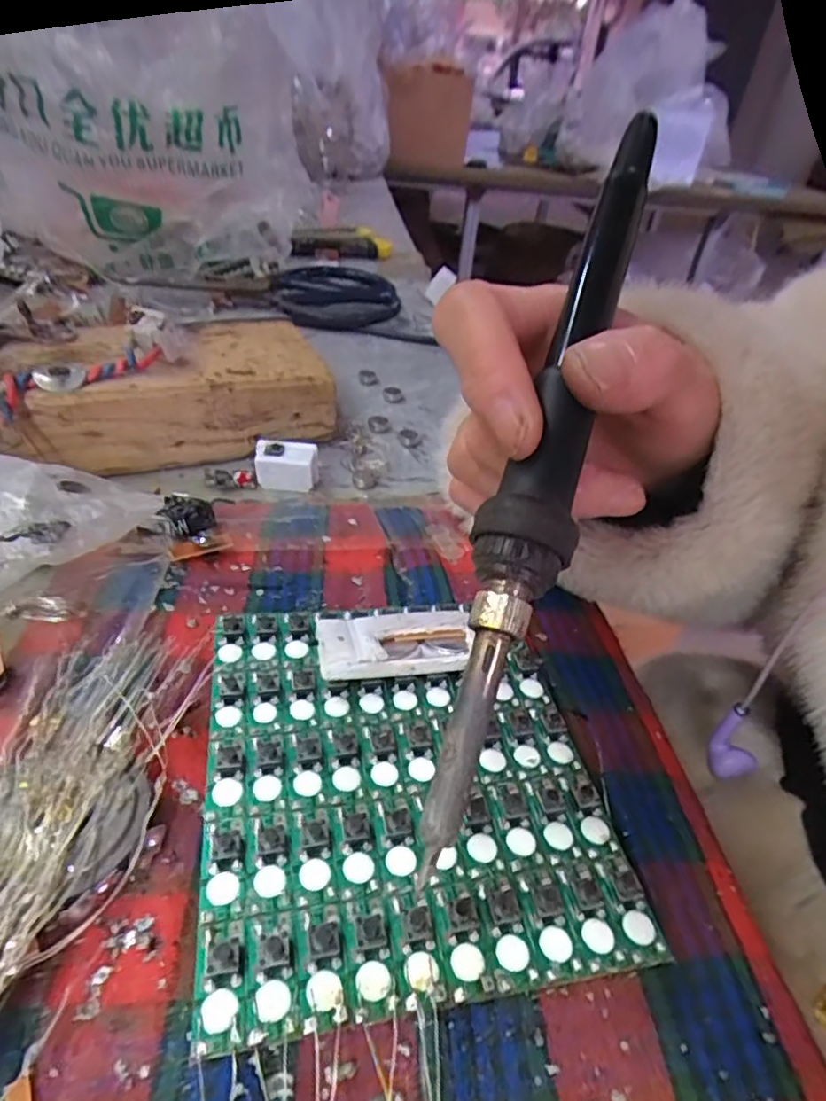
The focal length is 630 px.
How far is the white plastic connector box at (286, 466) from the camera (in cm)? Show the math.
Endpoints: (254, 465), (318, 465)
True size ≈ 2.9 cm
Apparent size = 318 - 254 = 64 px
Depth = focal length * true size / apparent size = 630 * 2.9 / 64 = 28.5 cm
